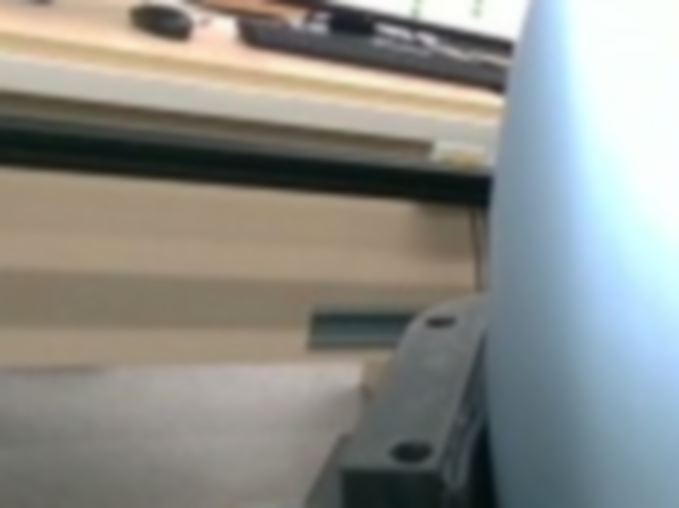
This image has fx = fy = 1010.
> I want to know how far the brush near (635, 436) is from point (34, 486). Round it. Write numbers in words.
six feet
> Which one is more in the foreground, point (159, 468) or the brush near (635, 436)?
the brush near (635, 436)
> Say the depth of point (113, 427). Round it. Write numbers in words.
six feet
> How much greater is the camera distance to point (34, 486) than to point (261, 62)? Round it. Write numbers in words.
one foot
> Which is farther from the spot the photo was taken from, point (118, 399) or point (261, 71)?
point (118, 399)
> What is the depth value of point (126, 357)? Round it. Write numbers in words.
five feet
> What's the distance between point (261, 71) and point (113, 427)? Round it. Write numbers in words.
three feet
